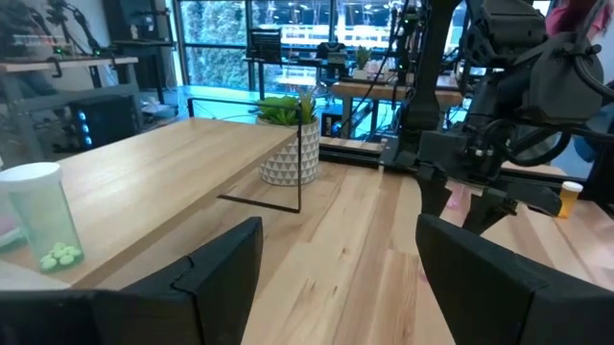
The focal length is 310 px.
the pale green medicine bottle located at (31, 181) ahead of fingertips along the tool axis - 5.6 centimeters.
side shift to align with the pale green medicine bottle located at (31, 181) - Left: 15.9 centimeters.
